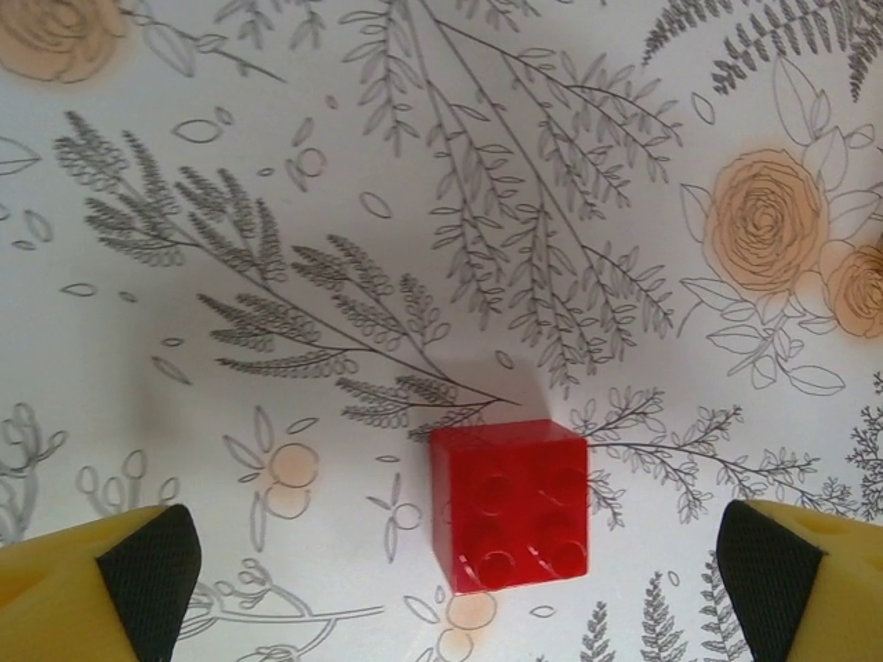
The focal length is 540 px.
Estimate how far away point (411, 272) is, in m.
0.125
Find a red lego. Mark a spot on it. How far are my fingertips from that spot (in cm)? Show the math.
Where the fingertips would meet: at (456, 528), depth ≈ 9.4 cm
Red lego: at (511, 482), depth ≈ 11.1 cm
Ahead = object depth - fingertip depth = 11.1 - 9.4 = 1.7 cm
Right of the fingertips ≈ 1.2 cm
Down from the fingertips ≈ -0.3 cm
Distance = √(ahead² + right² + down²) = √(1.7² + 1.2² + (-0.3)²) = 2.1 cm
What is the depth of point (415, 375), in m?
0.126
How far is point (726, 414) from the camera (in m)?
0.148
